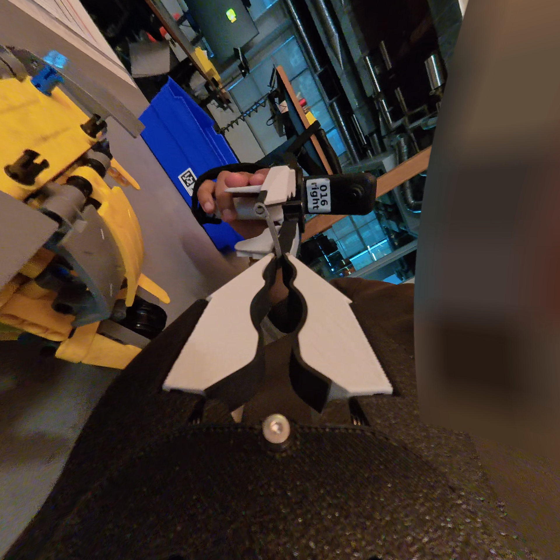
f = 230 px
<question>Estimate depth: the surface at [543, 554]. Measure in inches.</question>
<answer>5.2 in.</answer>
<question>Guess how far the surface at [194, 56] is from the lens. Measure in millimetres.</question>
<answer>Roughly 2911 mm from the viewpoint.</answer>
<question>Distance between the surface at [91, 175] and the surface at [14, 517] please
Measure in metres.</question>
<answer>They're about 0.160 m apart.</answer>
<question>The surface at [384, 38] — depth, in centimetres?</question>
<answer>About 331.0 cm from the camera.</answer>
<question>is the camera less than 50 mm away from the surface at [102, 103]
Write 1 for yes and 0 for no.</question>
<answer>0</answer>
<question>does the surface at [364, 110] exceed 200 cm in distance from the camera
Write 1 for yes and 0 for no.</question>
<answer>1</answer>
